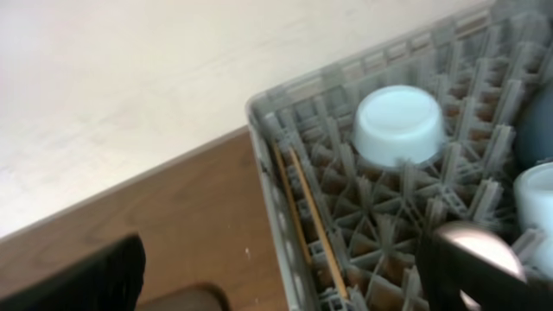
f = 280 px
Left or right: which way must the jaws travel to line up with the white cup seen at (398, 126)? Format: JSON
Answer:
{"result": "right"}
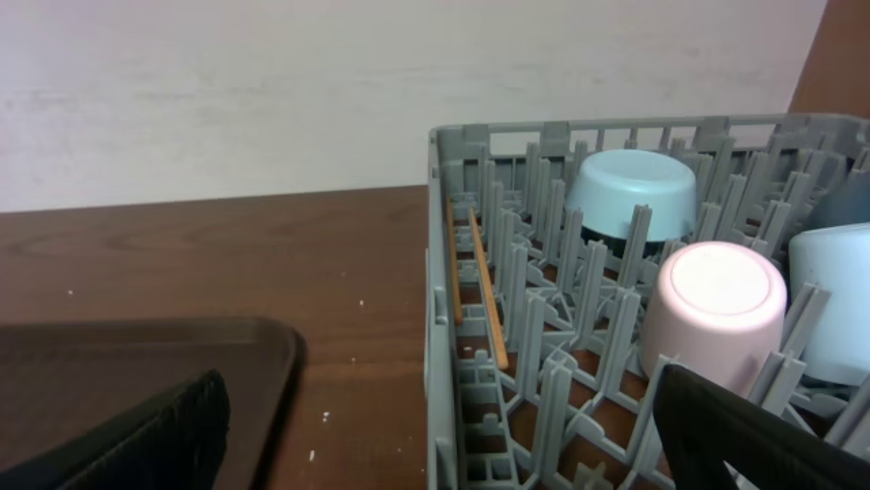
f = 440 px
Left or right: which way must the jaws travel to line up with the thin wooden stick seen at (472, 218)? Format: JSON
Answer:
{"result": "right"}
